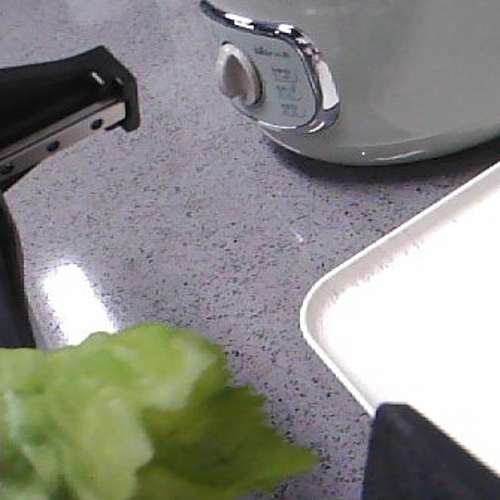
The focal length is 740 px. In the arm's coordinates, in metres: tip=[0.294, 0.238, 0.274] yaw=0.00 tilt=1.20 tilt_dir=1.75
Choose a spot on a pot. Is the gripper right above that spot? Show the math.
Pot: pixel (373, 48)
Where the gripper would land: (188, 455)
Offset right in the image ≈ 0.055 m
Offset up in the image ≈ 0.286 m
Image right, in the arm's axes = (cos(yaw), sin(yaw)) = (cos(0.00), sin(0.00)) = (1.000, 0.000)
Image up, in the arm's axes = (-sin(yaw), cos(yaw)) = (0.000, 1.000)
Move = offset right * image right + offset up * image up = 0.055 * (1.000, 0.000) + 0.286 * (0.000, 1.000) = (0.055, 0.286) m
Goal = tip + move = (0.294, 0.238) + (0.055, 0.286) = (0.349, 0.524) m
Length of the move = sqrt(0.055^2 + 0.286^2) = 0.291 m
Lined up (within 0.02 m)? 0.291 >= 0.02, so no
